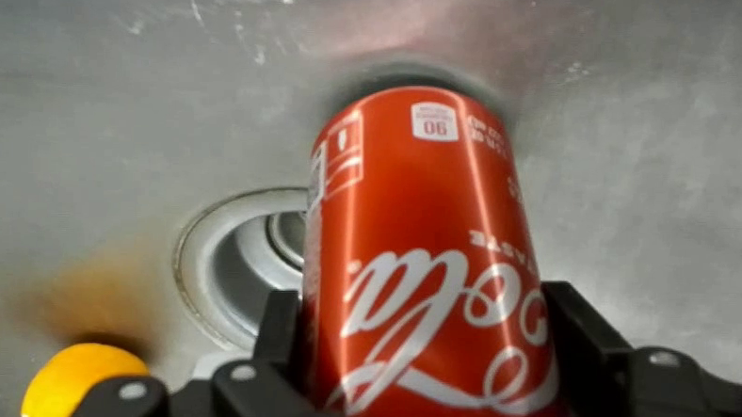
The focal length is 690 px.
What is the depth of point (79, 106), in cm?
20.9
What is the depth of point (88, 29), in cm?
18.7
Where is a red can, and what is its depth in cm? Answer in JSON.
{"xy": [432, 366], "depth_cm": 12.6}
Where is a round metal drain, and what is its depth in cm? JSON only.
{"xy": [228, 296], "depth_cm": 29.0}
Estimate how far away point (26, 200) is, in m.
0.24
